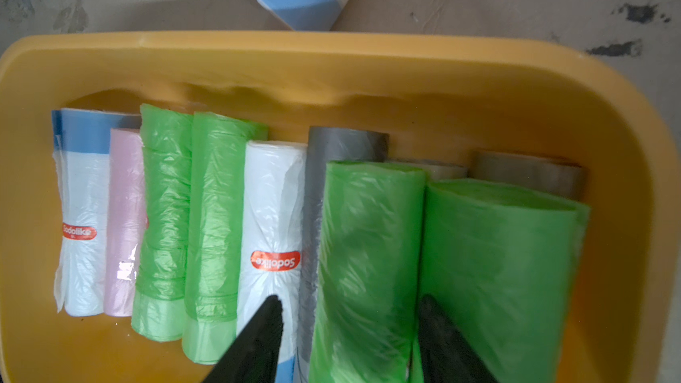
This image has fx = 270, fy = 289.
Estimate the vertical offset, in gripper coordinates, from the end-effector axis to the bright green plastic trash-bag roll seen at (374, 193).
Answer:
Up by 3.6 centimeters
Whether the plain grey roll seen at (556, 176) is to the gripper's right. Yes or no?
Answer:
Yes
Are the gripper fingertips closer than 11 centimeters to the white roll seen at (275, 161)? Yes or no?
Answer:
Yes
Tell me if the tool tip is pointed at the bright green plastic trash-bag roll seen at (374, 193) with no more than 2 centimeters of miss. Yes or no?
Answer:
No
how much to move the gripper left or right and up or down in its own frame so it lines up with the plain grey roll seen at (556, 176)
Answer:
Right by 8.3 centimeters and up by 3.5 centimeters
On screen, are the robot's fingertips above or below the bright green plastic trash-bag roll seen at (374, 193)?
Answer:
Below
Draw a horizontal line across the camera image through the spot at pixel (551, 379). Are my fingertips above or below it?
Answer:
Above
